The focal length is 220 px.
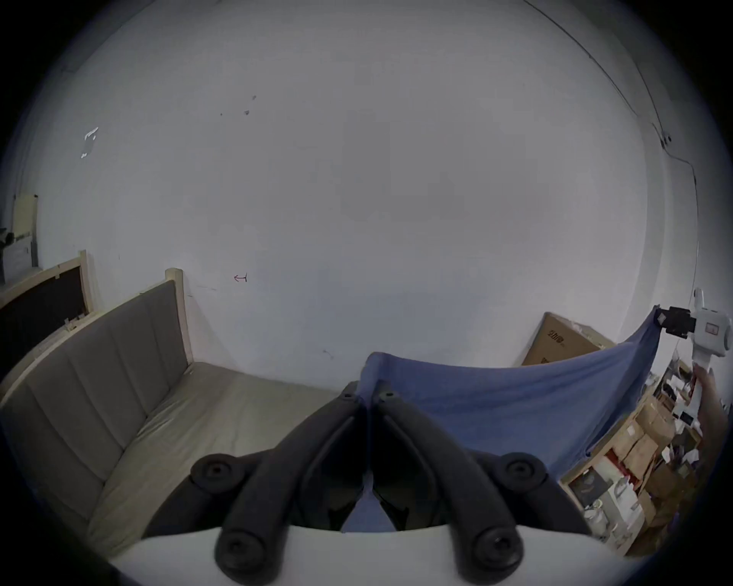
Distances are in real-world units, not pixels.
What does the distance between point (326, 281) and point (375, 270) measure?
0.156 meters

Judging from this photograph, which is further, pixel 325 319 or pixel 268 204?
pixel 325 319

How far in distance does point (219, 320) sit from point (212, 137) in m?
0.652

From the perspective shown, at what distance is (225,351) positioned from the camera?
28.53 inches

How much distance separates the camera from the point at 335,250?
2.102 ft

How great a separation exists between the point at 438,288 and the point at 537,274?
0.471 meters

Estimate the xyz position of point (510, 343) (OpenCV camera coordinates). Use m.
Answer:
(0.638, 0.219, 0.816)

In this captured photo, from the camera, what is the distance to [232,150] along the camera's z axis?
502mm

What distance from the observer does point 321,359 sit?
0.758 meters

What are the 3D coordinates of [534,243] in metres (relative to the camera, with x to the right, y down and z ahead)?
(0.656, -0.196, 0.672)

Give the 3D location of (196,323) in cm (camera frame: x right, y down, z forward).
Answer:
(-66.8, 11.7, 67.9)

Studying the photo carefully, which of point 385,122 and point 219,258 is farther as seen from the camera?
point 219,258

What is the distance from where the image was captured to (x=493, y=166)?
1.884 feet

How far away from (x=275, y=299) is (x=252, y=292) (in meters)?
0.082

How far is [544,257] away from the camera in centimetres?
69.3

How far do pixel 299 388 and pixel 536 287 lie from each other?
41.60 inches

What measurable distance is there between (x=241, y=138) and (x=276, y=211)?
29.1 cm

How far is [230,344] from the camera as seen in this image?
28.19 inches

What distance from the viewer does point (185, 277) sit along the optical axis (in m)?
0.619

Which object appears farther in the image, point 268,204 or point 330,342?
point 330,342

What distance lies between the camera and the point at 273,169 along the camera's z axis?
544 millimetres
